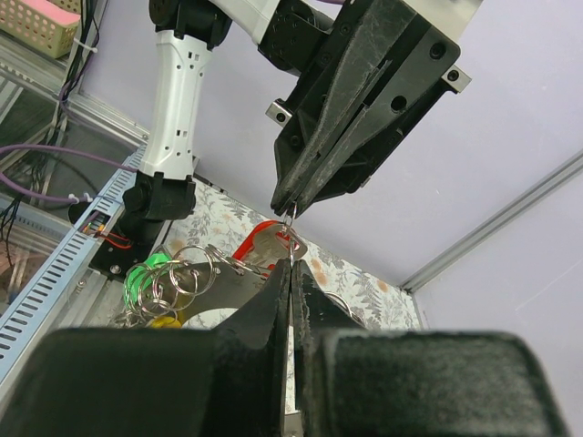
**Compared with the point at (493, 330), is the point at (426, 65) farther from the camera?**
no

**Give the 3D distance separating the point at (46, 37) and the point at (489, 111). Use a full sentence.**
The real-world distance between the point at (46, 37) and the point at (489, 111) is approximately 949 millimeters.

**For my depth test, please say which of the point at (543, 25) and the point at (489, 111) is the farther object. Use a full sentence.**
Of the point at (543, 25) and the point at (489, 111), the camera is farther from the point at (489, 111).

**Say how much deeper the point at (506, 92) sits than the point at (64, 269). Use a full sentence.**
The distance from the camera to the point at (506, 92) minus the distance to the point at (64, 269) comes out to 244 millimeters.

